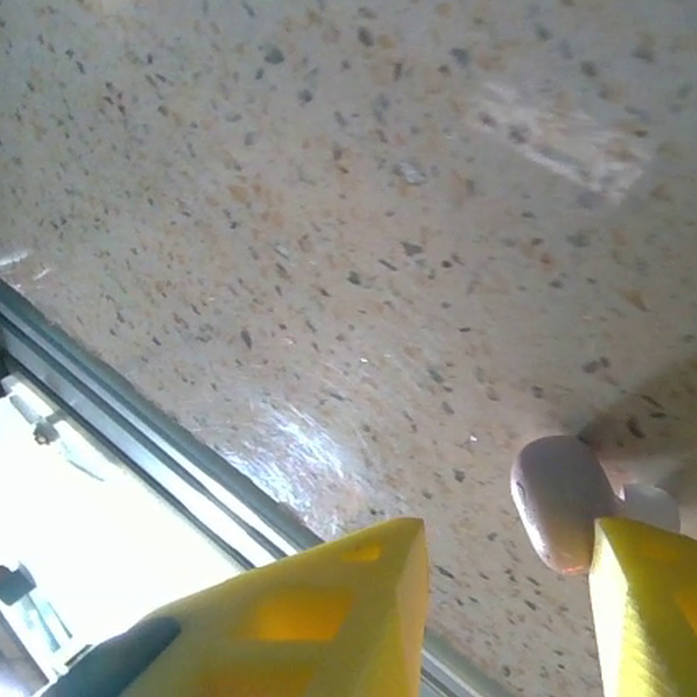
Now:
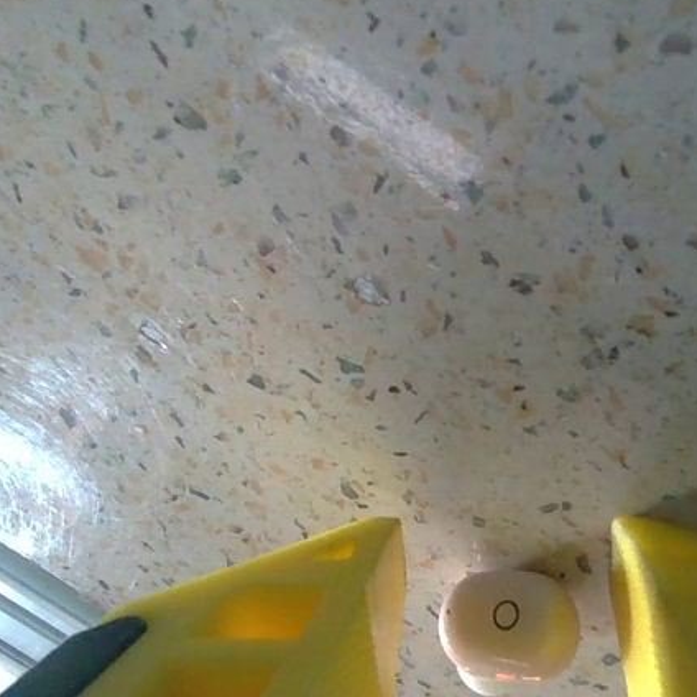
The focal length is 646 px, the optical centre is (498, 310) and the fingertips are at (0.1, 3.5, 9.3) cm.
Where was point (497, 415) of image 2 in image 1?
[527, 273]
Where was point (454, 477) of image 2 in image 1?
[509, 346]
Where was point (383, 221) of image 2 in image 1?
[407, 104]
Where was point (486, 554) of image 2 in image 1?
[552, 428]
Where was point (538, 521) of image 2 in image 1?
[585, 384]
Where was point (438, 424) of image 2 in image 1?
[485, 293]
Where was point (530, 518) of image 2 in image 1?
[577, 381]
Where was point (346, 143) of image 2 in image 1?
[370, 43]
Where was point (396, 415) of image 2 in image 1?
[454, 289]
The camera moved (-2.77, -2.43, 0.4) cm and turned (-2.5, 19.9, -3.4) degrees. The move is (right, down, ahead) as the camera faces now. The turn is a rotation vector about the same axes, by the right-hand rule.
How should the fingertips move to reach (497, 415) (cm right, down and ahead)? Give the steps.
Match in image 1: (527, 273)
Lens distortion: small
With the camera's turn undone = (527, 273) rotated by (2.5, -19.9, 3.4) degrees = (299, 237)
Shift in x = 299 - 497 = -198 px
Pixels from centre = 299 - 498 = -199 px
Depth = (focal length * move right - pixels from centre * move ahead) / shift = (646 * (-2.77) - (-199) * 0.4) / (-198) = (-1789.42 - (-79.6)) / (-198) = -1709.82 / (-198) = 8.6 cm
Right of the camera = (x - centre x) * depth / focal length = (497 - 498) * 8.6 / 646 = 0.0 cm
Down from the camera = (y - centre y) * depth / focal length = (415 - 310) * 8.6 / 646 = 1.4 cm
Offset = (right, down, depth) - fingertips = (0.0, 1.4, 8.6) - (0.1, 3.5, 9.3) = (-0.1, -2.1, -0.7) cm
Between the fingers? no
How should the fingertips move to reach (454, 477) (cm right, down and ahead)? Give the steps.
Match in image 1: (509, 346)
Lens distortion: small
With the camera's turn undone = (509, 346) rotated by (2.5, -19.9, 3.4) degrees = (275, 312)
Shift in x = 275 - 454 = -179 px
Pixels from centre = 275 - 498 = -223 px
Depth = (focal length * move right - pixels from centre * move ahead) / shift = (646 * (-2.77) - (-223) * 0.4) / (-179) = (-1789.42 - (-89.2)) / (-179) = -1700.22 / (-179) = 9.5 cm
Right of the camera = (x - centre x) * depth / focal length = (454 - 498) * 9.5 / 646 = -0.6 cm
Down from the camera = (y - centre y) * depth / focal length = (477 - 310) * 9.5 / 646 = 2.5 cm
Offset = (right, down, depth) - fingertips = (-0.6, 2.5, 9.5) - (0.1, 3.5, 9.3) = (-0.7, -1.0, 0.2) cm
Between the fingers? maybe
